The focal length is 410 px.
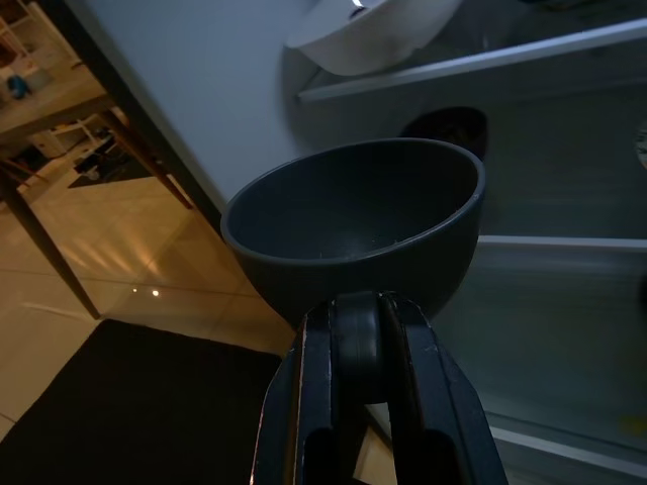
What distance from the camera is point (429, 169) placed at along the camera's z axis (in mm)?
162

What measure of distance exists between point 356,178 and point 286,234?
4.0 cm

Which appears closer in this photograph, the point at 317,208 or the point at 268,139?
the point at 317,208

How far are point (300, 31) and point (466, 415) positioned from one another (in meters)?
0.314

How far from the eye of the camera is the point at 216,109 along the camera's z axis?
278 millimetres

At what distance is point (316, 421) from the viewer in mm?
66

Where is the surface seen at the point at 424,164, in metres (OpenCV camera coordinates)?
(0.040, -0.028, 0.163)

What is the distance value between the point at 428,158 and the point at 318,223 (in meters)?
0.056

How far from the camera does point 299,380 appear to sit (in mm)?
73

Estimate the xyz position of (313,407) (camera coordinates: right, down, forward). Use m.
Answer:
(-0.002, 0.029, 0.068)

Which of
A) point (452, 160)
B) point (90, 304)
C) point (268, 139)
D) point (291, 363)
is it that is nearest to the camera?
point (291, 363)

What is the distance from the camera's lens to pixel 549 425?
0.475 metres

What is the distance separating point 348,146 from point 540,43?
6.34 inches

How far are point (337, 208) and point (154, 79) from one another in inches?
5.72

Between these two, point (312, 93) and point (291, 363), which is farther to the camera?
point (312, 93)

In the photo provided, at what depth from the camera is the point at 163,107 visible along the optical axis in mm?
248

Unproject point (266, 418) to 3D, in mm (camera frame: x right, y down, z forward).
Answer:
(-10, 32, 72)

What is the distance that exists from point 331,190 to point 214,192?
13.1cm

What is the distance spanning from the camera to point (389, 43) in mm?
266

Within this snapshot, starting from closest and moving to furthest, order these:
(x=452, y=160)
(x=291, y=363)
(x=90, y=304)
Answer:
(x=291, y=363) < (x=452, y=160) < (x=90, y=304)

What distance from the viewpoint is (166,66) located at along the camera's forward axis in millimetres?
247

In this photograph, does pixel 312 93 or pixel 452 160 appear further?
pixel 312 93

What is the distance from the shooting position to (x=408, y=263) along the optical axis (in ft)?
0.344
